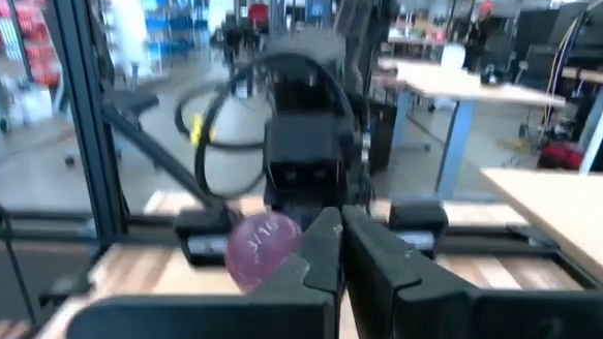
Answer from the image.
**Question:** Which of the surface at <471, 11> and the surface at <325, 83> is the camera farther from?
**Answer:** The surface at <471, 11>.

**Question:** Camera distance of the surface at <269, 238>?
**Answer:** 0.14 m.

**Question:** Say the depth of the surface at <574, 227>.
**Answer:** 0.65 m.

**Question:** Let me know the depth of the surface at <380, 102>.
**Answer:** 2.65 m.

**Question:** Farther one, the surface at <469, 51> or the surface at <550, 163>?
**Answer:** The surface at <469, 51>.

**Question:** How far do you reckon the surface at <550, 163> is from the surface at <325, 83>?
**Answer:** 2.85 m.

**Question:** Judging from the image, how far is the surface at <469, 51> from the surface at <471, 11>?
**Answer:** 0.51 m.

